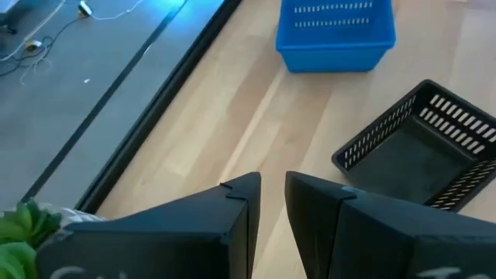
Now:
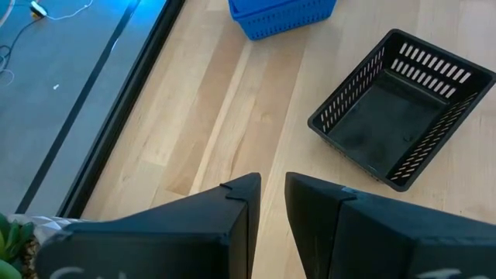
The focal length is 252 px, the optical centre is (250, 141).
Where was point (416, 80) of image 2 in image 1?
[444, 132]
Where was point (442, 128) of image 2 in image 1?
[467, 184]
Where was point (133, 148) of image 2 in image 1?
[156, 154]
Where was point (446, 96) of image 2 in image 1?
[474, 152]
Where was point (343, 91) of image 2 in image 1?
[370, 132]
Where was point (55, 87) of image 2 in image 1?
[86, 80]
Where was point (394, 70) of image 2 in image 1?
[423, 118]
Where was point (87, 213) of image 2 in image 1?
[101, 211]
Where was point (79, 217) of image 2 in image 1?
[94, 213]
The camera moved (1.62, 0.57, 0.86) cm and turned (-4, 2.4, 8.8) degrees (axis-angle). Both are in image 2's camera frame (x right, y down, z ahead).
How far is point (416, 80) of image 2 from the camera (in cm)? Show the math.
Same point in image 1: (444, 132)
Lens distortion: small
Corrected for the turn = (444, 132) rotated by (4, -2.4, -8.8) degrees = (424, 87)
Disparity in x = 424 - 416 = 8 px, too small to triangulate
Estimated depth: about 30.1 cm
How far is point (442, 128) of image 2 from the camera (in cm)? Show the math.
Same point in image 1: (467, 184)
Lens distortion: small
Corrected for the turn = (467, 184) rotated by (4, -2.4, -8.8) degrees = (451, 134)
Disparity in x = 451 - 442 = 9 px, too small to triangulate
Estimated depth: about 25.1 cm
